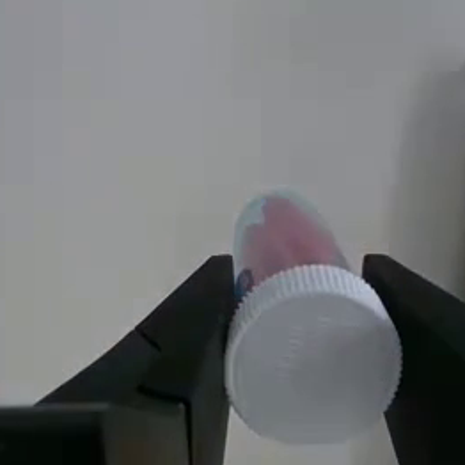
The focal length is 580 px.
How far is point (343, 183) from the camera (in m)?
0.408
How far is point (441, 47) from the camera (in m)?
0.416
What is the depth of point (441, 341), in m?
0.072
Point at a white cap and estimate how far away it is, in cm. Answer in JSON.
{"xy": [315, 354], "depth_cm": 8.2}
